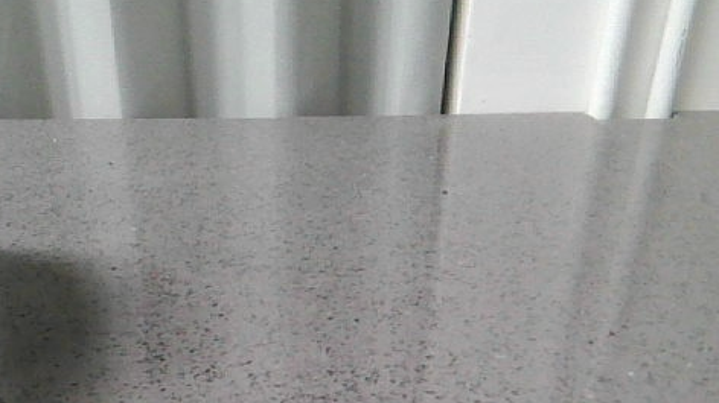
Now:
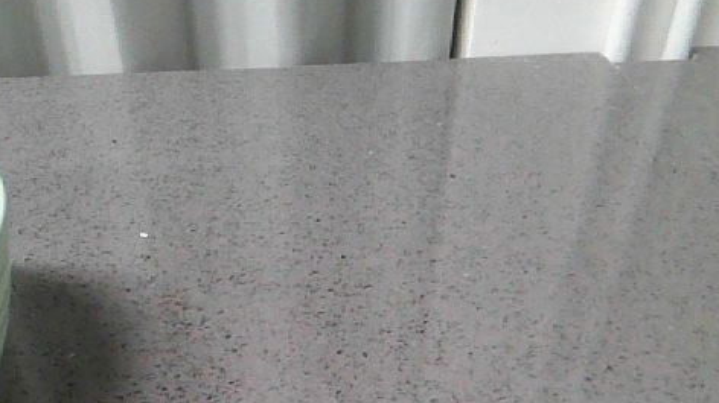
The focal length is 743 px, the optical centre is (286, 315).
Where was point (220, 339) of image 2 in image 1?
[206, 307]
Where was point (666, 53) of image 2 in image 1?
[648, 114]
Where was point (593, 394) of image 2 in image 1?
[598, 358]
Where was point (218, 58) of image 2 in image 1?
[216, 107]
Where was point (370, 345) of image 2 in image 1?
[363, 314]
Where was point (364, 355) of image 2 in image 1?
[356, 320]
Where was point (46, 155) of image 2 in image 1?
[41, 172]
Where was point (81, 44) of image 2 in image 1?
[85, 92]
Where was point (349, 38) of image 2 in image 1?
[343, 94]
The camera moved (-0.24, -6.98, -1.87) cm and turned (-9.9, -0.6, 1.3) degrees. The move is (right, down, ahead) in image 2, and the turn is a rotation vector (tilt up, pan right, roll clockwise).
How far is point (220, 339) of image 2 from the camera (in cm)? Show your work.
Match in image 1: (206, 307)
Lens distortion: small
With the camera's turn undone = (206, 307) rotated by (9.9, 0.6, -1.3) degrees = (211, 179)
Parallax in y = 179 - 339 = -160 px
Pixels from centre = 179 - 315 = -136 px
Depth = (focal length * move down - pixels from centre * move ahead) / parallax = (743 * (-6.98) - (-136) * (-1.87)) / (-160) = (-5186.14 - 254.32) / (-160) = -5440.46 / (-160) = 34.0 cm
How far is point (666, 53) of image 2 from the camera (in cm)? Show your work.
Match in image 1: (648, 114)
Lens distortion: small
With the camera's turn undone = (648, 114) rotated by (9.9, 0.6, -1.3) degrees = (676, -43)
Parallax in y = -43 - 53 = -96 px
Pixels from centre = -43 - 315 = -358 px
Depth = (focal length * move down - pixels from centre * move ahead) / parallax = (743 * (-6.98) - (-358) * (-1.87)) / (-96) = (-5186.14 - 669.46) / (-96) = -5855.6 / (-96) = 61.0 cm
